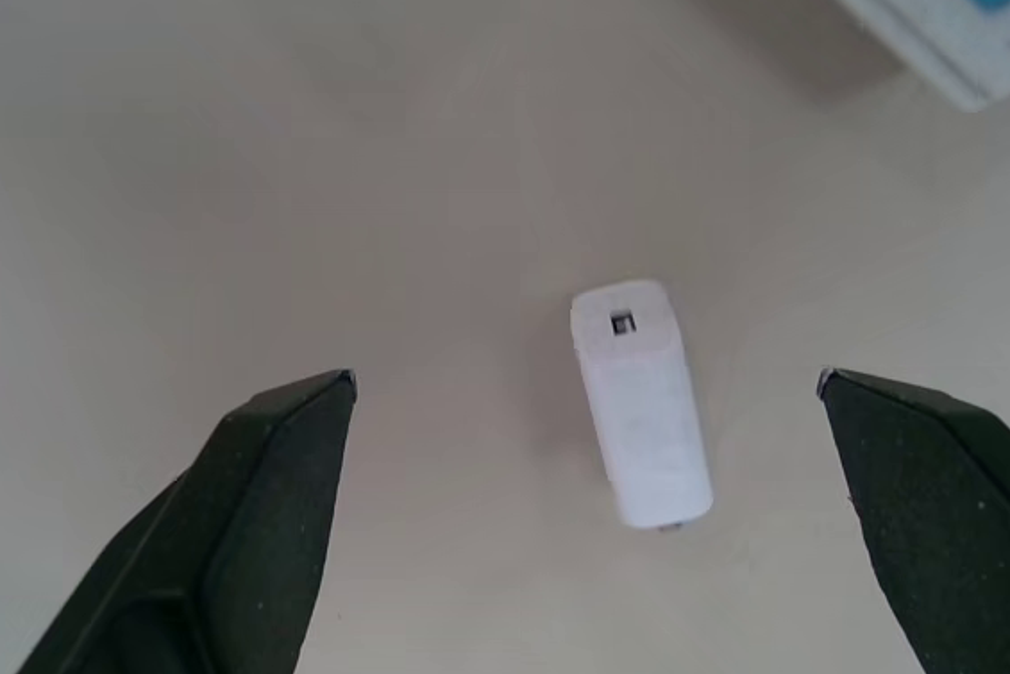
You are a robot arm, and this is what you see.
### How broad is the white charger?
about 2.0 centimetres

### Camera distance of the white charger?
about 14.0 centimetres

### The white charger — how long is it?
about 5.2 centimetres

